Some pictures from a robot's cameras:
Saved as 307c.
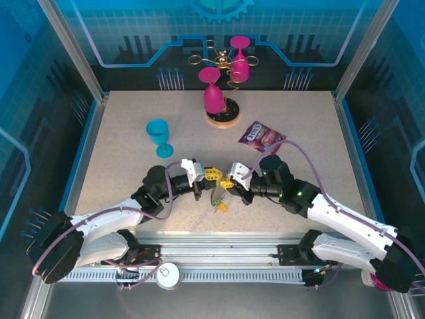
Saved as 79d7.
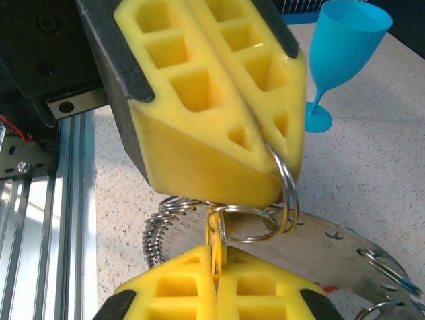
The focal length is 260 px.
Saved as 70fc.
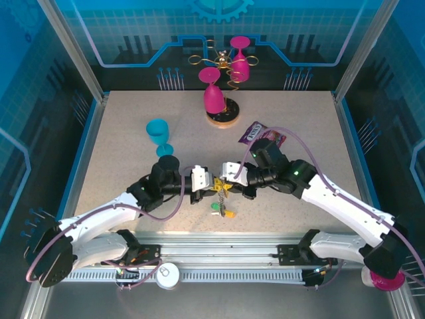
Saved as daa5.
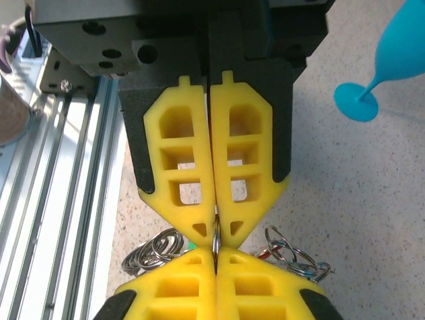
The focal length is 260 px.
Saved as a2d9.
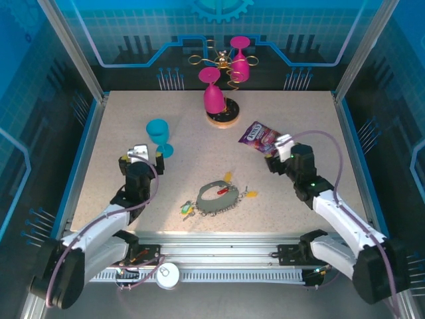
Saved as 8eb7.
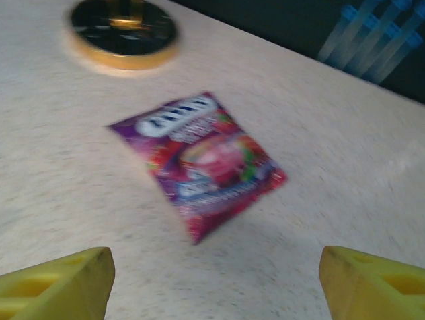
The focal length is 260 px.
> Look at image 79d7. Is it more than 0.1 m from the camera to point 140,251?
Yes.
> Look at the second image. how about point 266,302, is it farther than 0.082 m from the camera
No.
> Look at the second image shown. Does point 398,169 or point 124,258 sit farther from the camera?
Point 398,169.
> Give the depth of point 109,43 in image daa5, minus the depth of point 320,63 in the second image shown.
-0.255 m.
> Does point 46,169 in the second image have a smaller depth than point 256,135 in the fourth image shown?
No.
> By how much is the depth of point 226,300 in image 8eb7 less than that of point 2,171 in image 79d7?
0.106 m.
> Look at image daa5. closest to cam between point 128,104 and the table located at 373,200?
Point 128,104.
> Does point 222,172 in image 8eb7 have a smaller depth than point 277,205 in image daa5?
Yes.
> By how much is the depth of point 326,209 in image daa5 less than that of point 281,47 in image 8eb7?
0.144 m.
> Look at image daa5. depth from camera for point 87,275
Approximately 0.272 m.
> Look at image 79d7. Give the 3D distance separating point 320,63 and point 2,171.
Approximately 0.432 m.
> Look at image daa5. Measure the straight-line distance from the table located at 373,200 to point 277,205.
Approximately 0.136 m.
